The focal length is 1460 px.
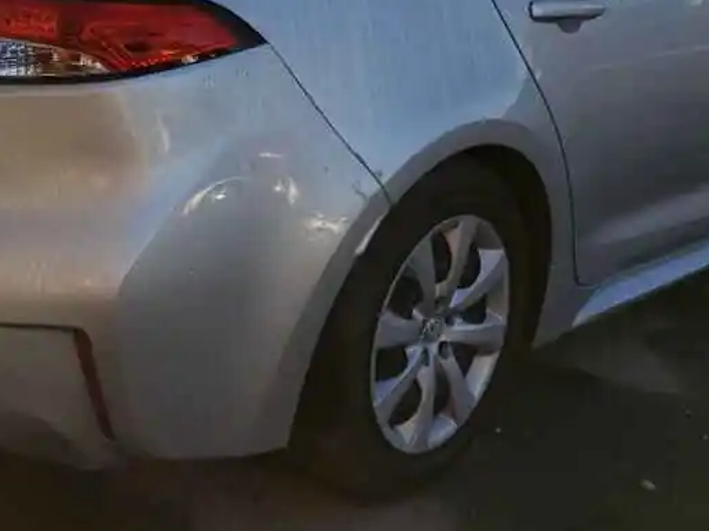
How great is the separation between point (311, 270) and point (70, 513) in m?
0.87

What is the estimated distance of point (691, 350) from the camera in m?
4.22

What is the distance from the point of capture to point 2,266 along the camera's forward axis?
240cm

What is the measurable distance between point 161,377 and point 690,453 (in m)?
1.60

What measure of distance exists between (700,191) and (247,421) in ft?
5.62

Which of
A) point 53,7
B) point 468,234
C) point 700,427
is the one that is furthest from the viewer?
point 700,427

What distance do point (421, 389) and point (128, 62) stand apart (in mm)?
1134

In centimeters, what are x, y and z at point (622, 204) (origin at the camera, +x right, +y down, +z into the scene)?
(66, -15, 362)

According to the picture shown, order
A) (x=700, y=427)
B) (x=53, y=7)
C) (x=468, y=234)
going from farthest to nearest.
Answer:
1. (x=700, y=427)
2. (x=468, y=234)
3. (x=53, y=7)

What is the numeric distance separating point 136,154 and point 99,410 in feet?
1.51

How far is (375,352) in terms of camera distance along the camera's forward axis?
9.85ft

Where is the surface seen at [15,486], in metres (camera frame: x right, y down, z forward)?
(-0.74, 0.48, 3.22)

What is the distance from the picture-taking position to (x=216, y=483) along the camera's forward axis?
3315 mm

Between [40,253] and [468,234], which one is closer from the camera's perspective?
[40,253]

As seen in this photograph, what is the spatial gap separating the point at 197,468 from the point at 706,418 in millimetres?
1331

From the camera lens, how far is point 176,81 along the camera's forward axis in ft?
7.94

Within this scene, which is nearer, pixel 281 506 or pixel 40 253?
pixel 40 253

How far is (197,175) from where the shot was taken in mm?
2456

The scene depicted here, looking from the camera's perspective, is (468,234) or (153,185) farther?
(468,234)

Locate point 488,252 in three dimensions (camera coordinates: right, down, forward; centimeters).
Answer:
(29, -3, 324)

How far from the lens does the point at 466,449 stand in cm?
340

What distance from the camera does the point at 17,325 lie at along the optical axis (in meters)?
2.42

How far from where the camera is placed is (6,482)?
127 inches
